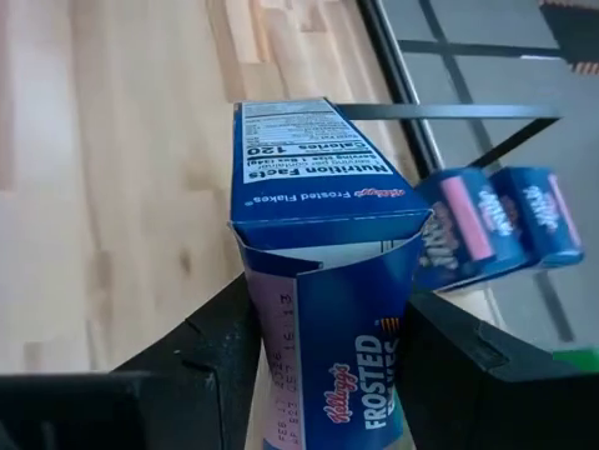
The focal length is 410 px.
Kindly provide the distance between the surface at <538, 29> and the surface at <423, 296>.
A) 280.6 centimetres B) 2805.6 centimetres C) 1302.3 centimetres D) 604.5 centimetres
A

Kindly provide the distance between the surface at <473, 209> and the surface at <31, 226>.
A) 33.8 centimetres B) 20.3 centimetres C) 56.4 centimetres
A

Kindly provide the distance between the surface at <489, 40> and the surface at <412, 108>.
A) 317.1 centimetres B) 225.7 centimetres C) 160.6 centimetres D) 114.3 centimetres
B

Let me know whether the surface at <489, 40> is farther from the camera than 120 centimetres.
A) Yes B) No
A

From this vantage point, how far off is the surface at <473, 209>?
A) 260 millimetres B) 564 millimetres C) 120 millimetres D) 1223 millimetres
A

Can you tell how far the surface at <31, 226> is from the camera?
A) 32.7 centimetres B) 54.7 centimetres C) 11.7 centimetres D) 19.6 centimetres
A

